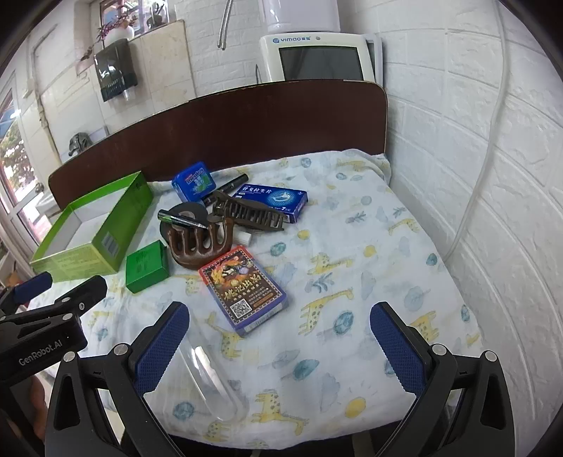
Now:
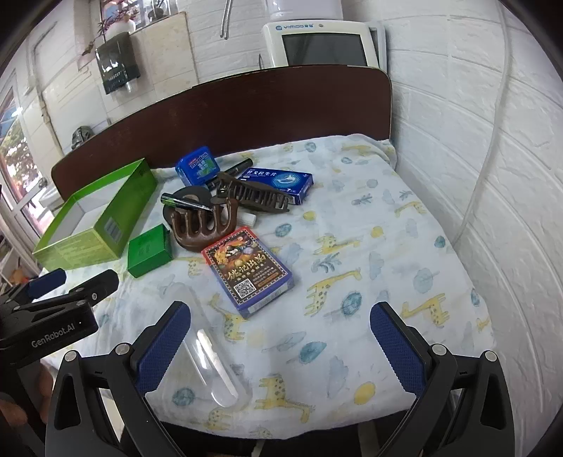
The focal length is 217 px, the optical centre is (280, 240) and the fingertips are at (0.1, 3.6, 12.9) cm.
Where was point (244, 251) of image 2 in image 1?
[240, 271]
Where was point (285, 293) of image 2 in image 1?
[280, 313]
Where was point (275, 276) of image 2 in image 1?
[270, 296]
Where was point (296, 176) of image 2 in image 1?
[291, 194]
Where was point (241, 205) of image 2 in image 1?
[237, 224]
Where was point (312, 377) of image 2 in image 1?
[306, 392]
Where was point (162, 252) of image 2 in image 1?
[159, 269]
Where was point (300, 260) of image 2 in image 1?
[294, 279]
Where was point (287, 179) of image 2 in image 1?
[282, 197]
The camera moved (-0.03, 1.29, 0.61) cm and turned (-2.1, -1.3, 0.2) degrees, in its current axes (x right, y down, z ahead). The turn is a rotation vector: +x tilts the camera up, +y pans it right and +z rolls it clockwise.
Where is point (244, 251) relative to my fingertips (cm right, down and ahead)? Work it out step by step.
Same point in image 1: (240, 271)
Lens distortion: small
With the camera's turn undone = (240, 271) rotated by (2.1, 1.3, -0.2) degrees = (245, 263)
Parallax in y = 263 − 251 = 12 px
Pixels from centre = 263 − 240 = 23 px
Depth = (focal length × move down − pixels from centre × move ahead) ÷ parallax = (217 × 1.29 − 23 × 0.61) ÷ 12 = (279.93 − 14.03) ÷ 12 = 265.9 ÷ 12 = 22.2 cm
Right of the camera = (x − centre x) × depth ÷ focal length = (244 − 280) × 22.2 ÷ 217 = -3.7 cm
Down from the camera = (y − centre y) × depth ÷ focal length = (251 − 240) × 22.2 ÷ 217 = 1.1 cm
Offset = (right, down, depth) − fingertips = (-3.7, 1.1, 22.2) − (0.1, 3.6, 12.9) = (-3.8, -2.5, 9.3) cm
Is that point where the fingertips would close? no
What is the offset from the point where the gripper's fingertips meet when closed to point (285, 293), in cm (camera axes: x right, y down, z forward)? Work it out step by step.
Same point in image 1: (280, 313)
Lens distortion: too large to triangulate
Estimated depth ≈ 19.6 cm
Right of the camera = (x − centre x) × depth ÷ focal length = (285 − 280) × 19.6 ÷ 217 = 0.5 cm
Down from the camera = (y − centre y) × depth ÷ focal length = (293 − 240) × 19.6 ÷ 217 = 4.8 cm
Offset = (right, down, depth) − fingertips = (0.5, 4.8, 19.6) − (0.1, 3.6, 12.9) = (0.4, 1.2, 6.7) cm
Is that point where the fingertips would close? no
